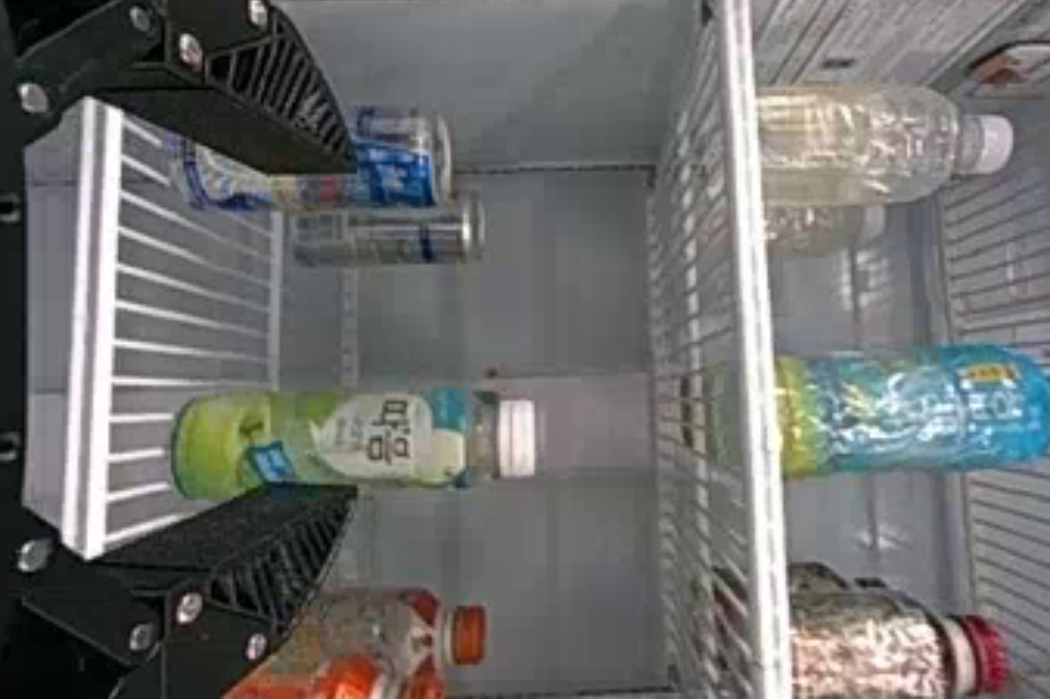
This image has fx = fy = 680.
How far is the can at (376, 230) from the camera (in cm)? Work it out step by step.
Actual span ~ 13.1 cm
Opposite edges: (292, 233), (482, 227)
Span in pixels = sqrt((482 - 292)**2 + (233 - 227)**2) = 190 px
Depth = focal length * actual span / span in pixels = 680 * 13.1 / 190 = 46.9 cm
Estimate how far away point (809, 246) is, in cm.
48.3
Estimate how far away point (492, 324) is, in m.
0.641
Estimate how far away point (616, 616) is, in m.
0.615
